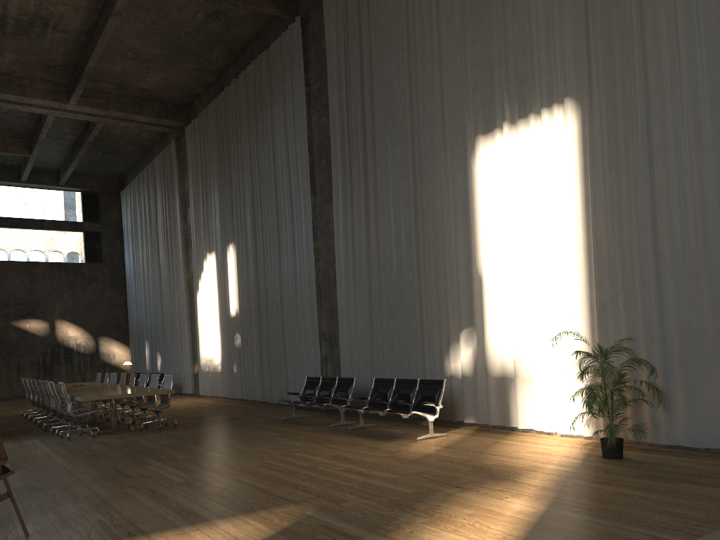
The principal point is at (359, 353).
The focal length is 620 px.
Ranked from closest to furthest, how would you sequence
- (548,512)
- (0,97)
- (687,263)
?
(548,512) → (687,263) → (0,97)

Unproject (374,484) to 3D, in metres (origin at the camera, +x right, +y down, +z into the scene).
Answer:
(0.14, 1.31, 6.19)

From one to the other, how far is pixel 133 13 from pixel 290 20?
3.64 metres

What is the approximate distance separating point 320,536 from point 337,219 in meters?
9.10

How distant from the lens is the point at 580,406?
8.07 m

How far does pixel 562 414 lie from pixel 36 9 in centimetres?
1436

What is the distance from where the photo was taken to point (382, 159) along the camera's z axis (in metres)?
11.3

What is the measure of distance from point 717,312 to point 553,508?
10.6ft

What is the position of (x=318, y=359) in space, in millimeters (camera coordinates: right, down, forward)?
(-908, 134, 13641)

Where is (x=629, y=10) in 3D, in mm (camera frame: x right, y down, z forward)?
(3141, -3999, 7197)

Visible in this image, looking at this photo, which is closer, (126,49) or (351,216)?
(351,216)

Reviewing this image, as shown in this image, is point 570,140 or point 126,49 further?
point 126,49

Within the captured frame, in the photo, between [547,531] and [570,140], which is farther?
[570,140]

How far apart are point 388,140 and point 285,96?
14.4 feet

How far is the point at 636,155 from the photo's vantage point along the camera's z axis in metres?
7.21

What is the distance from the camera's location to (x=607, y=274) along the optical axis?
301 inches

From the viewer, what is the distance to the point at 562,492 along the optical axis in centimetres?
547

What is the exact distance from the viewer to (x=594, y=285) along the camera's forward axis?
7.69 meters

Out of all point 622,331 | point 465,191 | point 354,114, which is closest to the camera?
point 622,331

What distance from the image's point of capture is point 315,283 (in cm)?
1359

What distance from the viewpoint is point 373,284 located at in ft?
38.8

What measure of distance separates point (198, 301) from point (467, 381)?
12196 millimetres

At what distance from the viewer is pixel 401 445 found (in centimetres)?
845
